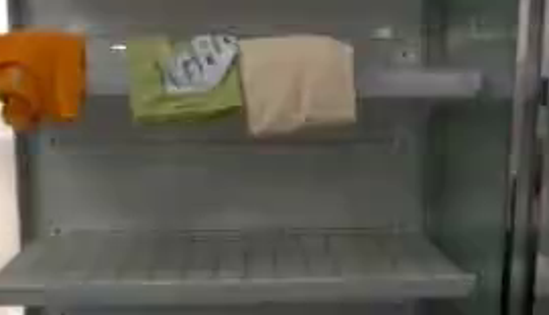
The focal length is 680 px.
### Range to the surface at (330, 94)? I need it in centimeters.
I'd estimate 118.3 centimeters.

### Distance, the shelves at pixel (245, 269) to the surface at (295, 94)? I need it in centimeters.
Close to 34.6 centimeters.

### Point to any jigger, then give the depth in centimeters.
I don't see the jigger anywhere in the frame.

